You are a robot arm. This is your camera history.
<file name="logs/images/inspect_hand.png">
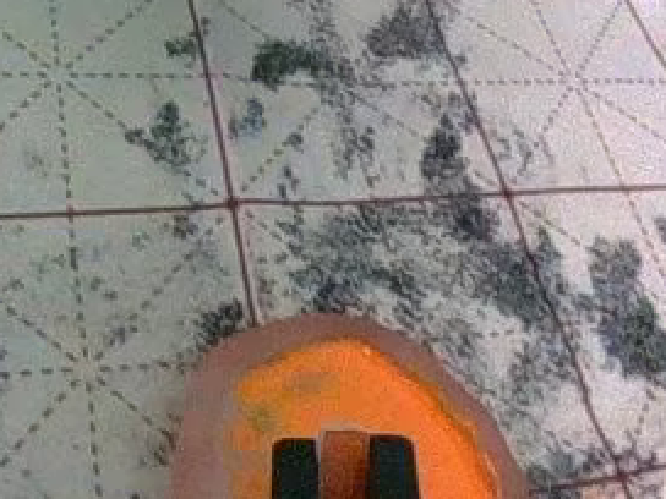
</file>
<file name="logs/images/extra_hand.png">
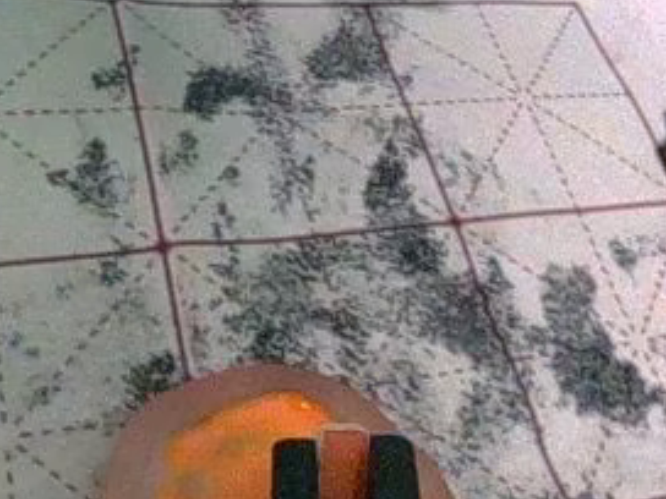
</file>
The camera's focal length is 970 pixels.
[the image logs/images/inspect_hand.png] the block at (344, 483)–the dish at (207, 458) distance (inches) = 3.6
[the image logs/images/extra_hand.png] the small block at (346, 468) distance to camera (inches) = 6.2
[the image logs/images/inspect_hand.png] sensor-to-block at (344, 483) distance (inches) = 6.3
